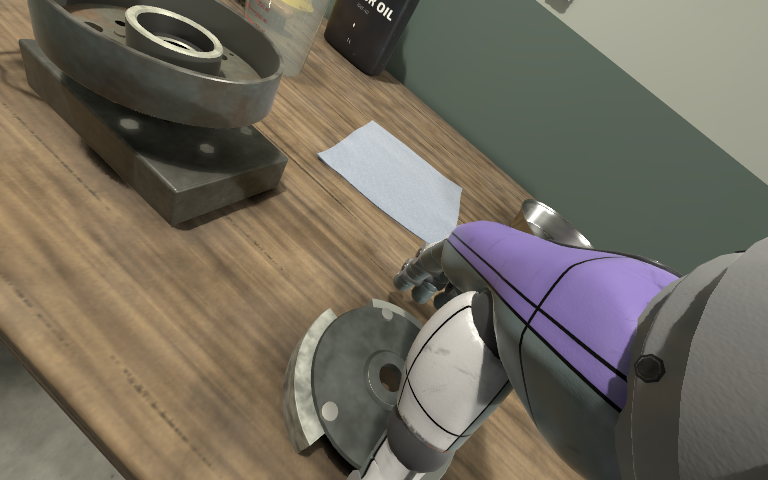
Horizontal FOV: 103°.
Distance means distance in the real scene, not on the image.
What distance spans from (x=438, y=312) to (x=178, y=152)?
7.02 inches

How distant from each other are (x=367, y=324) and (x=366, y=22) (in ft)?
1.635

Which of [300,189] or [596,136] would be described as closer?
[300,189]

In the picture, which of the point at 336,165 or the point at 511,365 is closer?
the point at 511,365

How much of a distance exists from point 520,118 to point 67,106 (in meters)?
0.582

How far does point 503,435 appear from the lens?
0.690 ft

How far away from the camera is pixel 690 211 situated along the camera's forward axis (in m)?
0.493

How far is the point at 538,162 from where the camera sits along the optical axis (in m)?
0.565

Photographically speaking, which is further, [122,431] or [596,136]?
[596,136]

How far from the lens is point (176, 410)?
5.21 inches

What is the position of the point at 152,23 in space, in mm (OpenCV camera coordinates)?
(-134, -125, 178)

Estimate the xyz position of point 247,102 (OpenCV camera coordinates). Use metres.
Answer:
(-0.076, -0.077, 0.172)

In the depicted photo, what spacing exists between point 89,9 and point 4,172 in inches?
3.99

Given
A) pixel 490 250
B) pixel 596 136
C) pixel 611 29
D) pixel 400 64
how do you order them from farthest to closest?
pixel 400 64 > pixel 596 136 > pixel 611 29 > pixel 490 250

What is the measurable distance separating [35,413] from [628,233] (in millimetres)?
1284

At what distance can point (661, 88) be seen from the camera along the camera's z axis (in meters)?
0.451

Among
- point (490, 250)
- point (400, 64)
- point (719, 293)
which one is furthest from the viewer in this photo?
point (400, 64)

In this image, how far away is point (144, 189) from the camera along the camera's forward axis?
0.177 metres

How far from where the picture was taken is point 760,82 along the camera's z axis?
40.6 cm

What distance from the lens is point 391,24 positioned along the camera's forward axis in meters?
0.477

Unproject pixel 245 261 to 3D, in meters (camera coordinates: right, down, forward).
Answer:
(-0.087, 0.013, 0.193)

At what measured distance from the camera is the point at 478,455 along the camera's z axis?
191mm

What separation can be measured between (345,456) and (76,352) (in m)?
0.121
